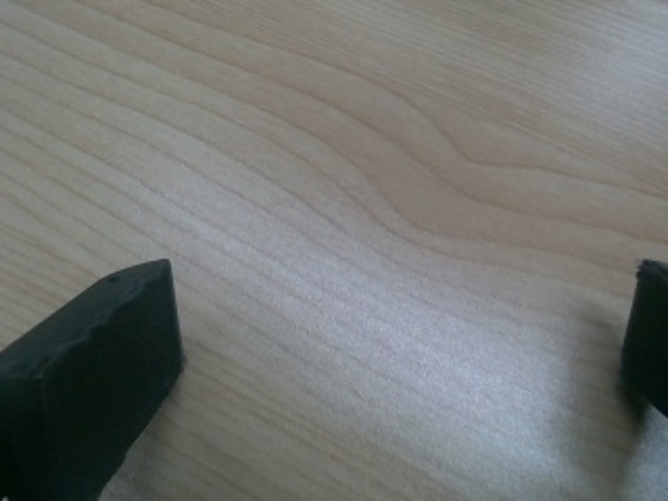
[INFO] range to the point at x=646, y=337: 0.07 m
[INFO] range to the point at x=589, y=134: 0.12 m
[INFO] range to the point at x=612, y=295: 0.10 m
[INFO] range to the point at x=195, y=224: 0.11 m
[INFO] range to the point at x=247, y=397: 0.09 m
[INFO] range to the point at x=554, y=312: 0.10 m
